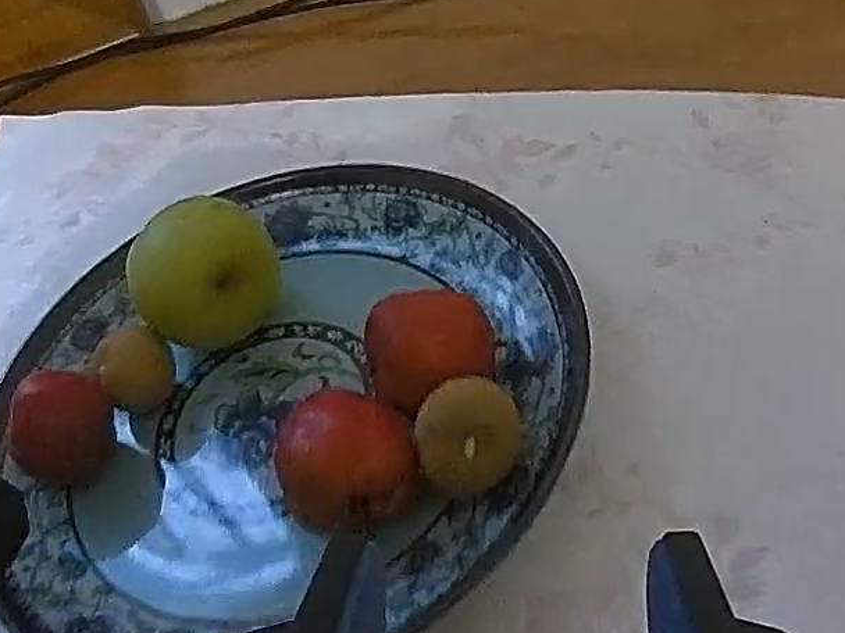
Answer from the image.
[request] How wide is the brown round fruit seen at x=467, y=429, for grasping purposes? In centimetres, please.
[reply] 2.3 cm wide.
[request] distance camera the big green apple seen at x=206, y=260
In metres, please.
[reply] Approximately 0.216 m.
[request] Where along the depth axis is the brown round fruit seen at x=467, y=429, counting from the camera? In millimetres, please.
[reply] Somewhere near 181 mm.
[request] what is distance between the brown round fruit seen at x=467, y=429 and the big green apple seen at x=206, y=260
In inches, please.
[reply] ~3.5 in
